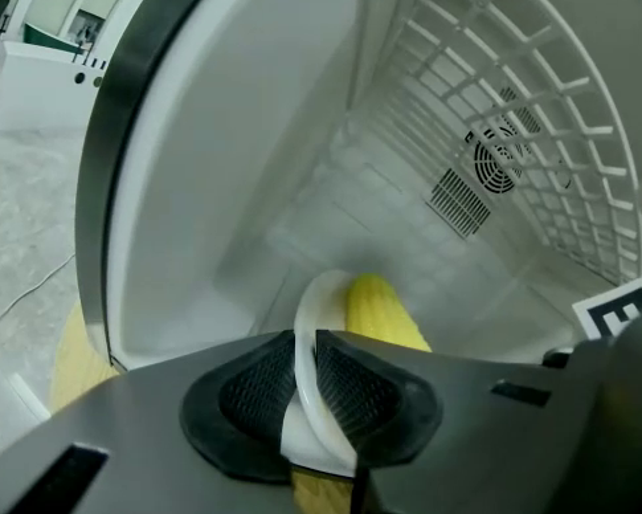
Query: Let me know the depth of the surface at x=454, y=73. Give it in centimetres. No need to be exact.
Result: 11
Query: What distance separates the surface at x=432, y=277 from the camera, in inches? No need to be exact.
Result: 10
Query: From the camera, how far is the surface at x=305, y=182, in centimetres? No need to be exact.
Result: 22
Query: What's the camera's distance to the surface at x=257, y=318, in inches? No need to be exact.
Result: 6
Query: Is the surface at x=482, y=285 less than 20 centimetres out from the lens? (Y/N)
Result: N
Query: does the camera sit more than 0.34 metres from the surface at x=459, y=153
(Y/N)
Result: N
